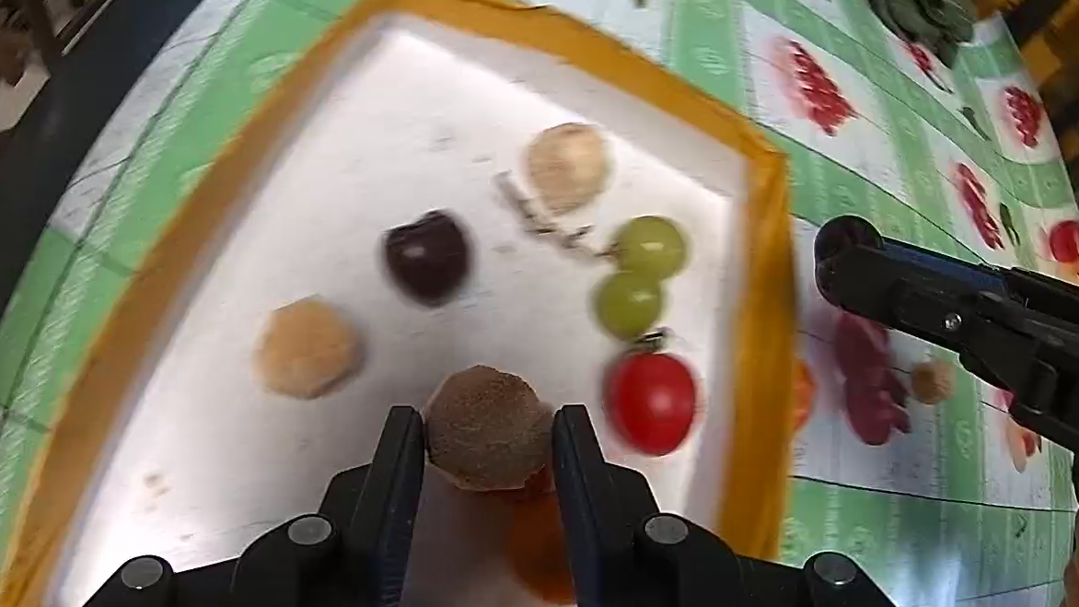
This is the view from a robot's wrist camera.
Sweeping across the picture rightward, which of the rough brown round fruit at (489, 442) or the red tomato at (653, 401) gets touched first?
the rough brown round fruit
Viewed upside down, would the dark cherry at (424, 258) look higher in the photo than the red tomato at (653, 401)?
no
Imagine a barrier running down the left edge of the frame. Which would be nearer to it sideways, the rough brown round fruit at (489, 442) or the red tomato at (653, 401)?
the rough brown round fruit
